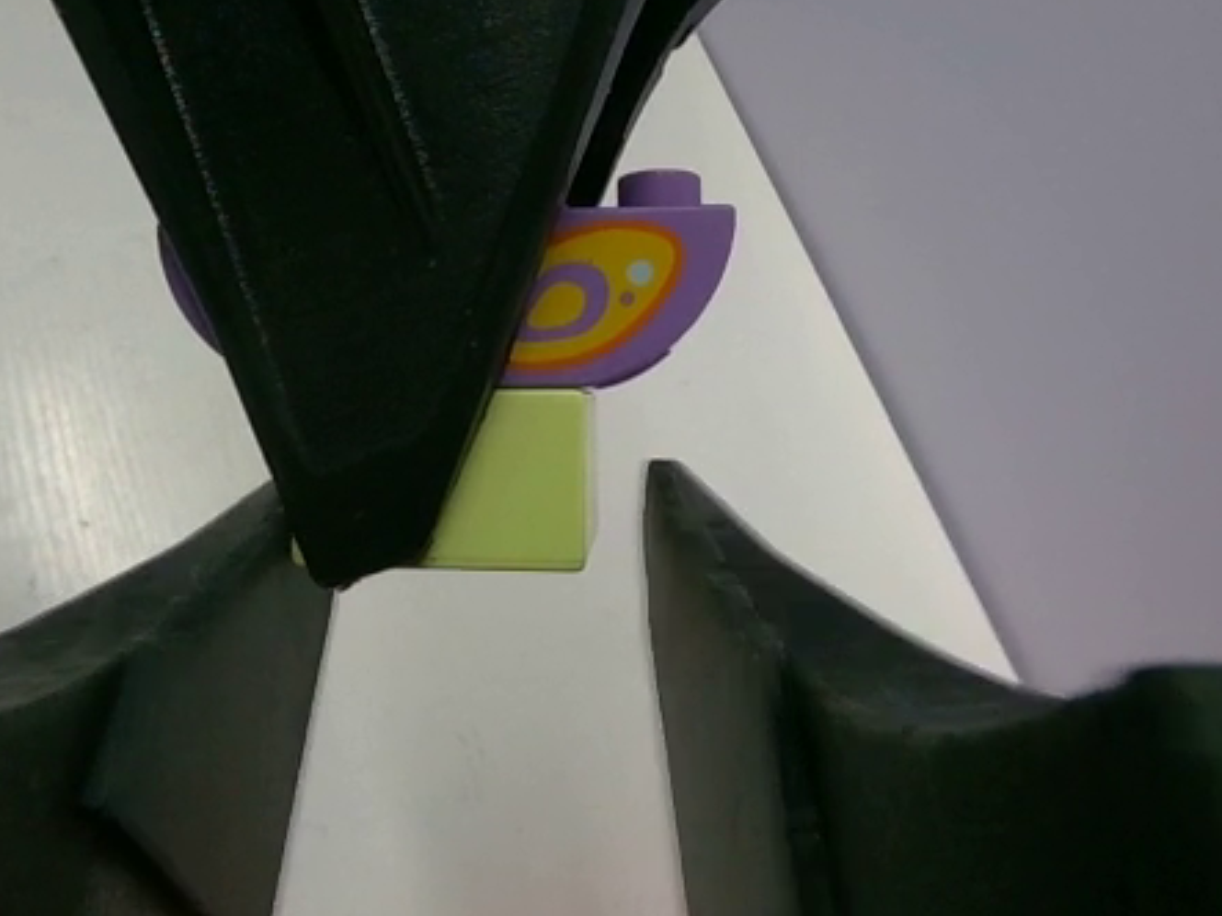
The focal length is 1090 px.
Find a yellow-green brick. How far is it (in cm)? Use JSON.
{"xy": [511, 481], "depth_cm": 11.3}
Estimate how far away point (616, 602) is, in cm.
49.3
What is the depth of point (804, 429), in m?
0.590
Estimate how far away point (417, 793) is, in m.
0.420
